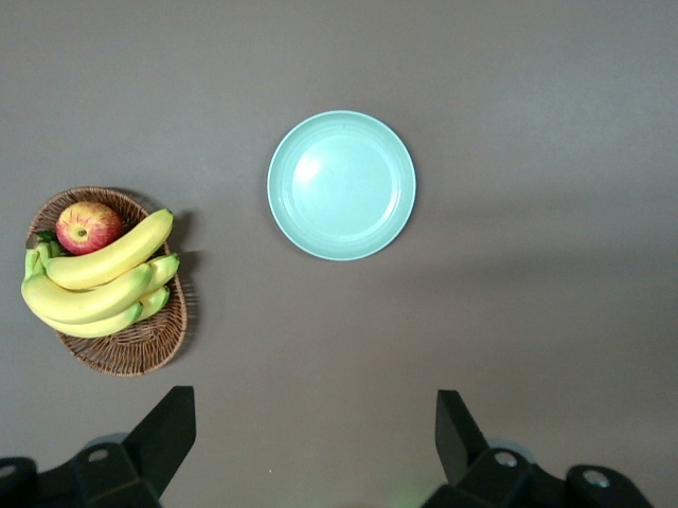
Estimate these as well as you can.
Of point (228, 464) and point (621, 120), the more distant from the viewpoint is point (228, 464).
For point (41, 26) versus point (89, 389), the deeper object is point (89, 389).
From where the picture was taken, point (279, 451) is about 25.9 in away.
Going straight from point (279, 451) to point (100, 419) covers 11.5 in.
Measured from the camera, point (100, 419) is 25.8 in away.
The estimated depth of point (414, 292) from the camera is 23.6 in.
